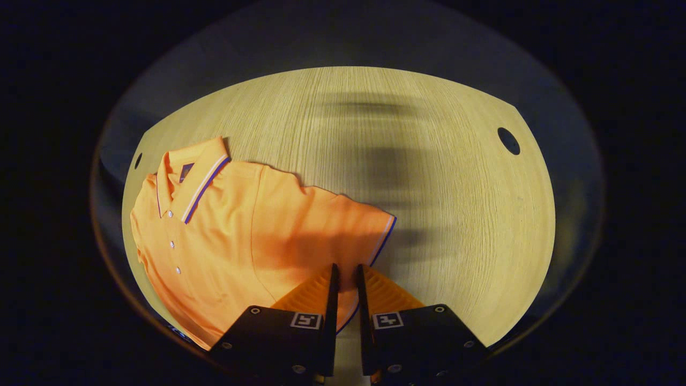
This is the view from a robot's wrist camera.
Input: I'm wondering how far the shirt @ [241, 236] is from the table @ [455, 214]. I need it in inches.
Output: 7.9 in
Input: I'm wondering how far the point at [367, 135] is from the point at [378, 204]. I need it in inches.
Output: 3.1 in
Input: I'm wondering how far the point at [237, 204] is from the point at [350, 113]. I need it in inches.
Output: 6.2 in
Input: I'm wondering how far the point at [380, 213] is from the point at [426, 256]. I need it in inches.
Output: 2.5 in
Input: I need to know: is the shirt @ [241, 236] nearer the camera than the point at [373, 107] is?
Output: yep
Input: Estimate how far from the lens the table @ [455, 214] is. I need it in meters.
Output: 0.139 m
